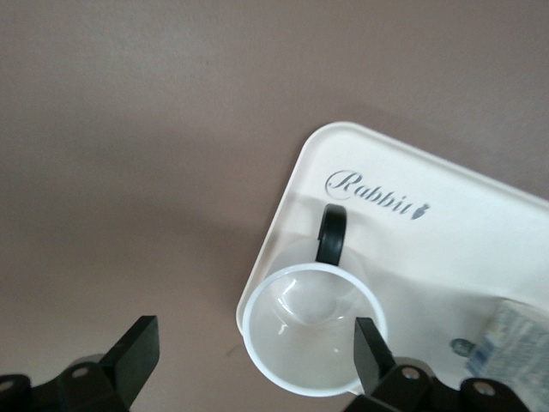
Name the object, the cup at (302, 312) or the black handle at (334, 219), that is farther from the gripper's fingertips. the cup
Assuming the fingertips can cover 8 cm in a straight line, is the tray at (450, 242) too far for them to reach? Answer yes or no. yes
